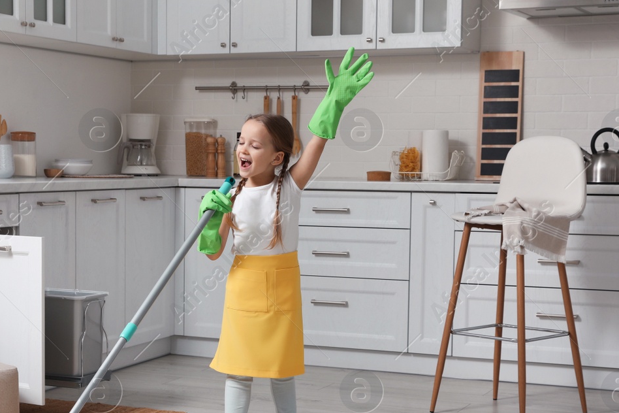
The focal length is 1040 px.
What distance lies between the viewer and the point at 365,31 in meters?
4.76

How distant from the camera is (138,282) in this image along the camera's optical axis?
452 cm

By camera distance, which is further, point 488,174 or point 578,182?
point 488,174

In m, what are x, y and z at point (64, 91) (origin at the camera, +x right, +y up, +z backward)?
(-1.17, 0.55, -4.91)

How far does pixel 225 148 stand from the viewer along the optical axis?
5.28m

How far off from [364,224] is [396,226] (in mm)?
140

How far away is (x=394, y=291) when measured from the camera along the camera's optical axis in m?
4.46

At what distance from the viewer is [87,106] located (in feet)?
16.7

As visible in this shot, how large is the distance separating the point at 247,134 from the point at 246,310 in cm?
50

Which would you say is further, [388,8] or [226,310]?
[388,8]

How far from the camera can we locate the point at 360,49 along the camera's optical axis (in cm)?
486

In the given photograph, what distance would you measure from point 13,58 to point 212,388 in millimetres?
1704

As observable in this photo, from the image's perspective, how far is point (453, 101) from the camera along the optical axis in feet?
16.2

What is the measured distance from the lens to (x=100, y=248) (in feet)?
13.8

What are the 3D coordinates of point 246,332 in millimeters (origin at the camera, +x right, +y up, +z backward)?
(-181, -361, -2964)

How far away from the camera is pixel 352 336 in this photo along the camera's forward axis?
455cm

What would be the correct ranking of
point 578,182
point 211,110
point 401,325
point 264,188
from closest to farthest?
point 264,188 < point 578,182 < point 401,325 < point 211,110

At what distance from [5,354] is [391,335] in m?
1.77

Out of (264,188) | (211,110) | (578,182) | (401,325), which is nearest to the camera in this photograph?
(264,188)

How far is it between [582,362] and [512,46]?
148 centimetres

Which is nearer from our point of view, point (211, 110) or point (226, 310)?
point (226, 310)

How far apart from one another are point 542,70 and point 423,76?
54cm

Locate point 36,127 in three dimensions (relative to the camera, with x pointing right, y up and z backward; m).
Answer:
(-1.25, 0.36, -4.71)
